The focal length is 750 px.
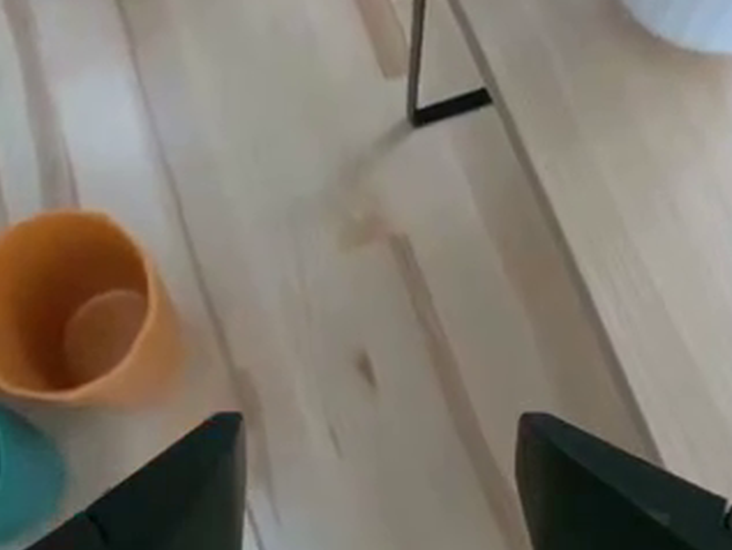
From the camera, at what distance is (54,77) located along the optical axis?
46.9 cm

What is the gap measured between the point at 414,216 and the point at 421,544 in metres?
0.181

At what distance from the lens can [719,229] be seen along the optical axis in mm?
279

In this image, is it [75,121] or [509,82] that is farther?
[75,121]

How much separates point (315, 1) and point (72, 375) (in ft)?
0.901

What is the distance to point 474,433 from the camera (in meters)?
0.400

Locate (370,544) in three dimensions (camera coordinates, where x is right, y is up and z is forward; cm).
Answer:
(0.2, -13.9, 38.2)

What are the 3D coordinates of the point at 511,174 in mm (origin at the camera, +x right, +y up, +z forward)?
(84, 58, 447)

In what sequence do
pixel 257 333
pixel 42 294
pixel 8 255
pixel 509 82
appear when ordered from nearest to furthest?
pixel 509 82 → pixel 8 255 → pixel 42 294 → pixel 257 333

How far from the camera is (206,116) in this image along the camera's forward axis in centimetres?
46.0

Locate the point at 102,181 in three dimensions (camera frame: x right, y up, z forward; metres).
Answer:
(-0.158, 0.056, 0.446)

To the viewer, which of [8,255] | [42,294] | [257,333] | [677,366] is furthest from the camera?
[257,333]

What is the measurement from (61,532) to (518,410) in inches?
14.11

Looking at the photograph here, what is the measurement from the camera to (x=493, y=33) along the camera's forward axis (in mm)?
305

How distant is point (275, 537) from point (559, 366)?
0.177 meters

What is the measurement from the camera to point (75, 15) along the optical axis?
0.483 m

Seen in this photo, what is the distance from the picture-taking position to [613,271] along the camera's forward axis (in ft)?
0.901

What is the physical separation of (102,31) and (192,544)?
47.1 centimetres

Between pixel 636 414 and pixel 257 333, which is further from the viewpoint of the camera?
pixel 257 333

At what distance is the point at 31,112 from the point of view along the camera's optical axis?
461mm

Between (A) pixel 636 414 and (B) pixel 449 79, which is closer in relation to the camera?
(A) pixel 636 414

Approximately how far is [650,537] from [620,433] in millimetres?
349

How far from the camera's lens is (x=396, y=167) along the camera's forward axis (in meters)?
0.449
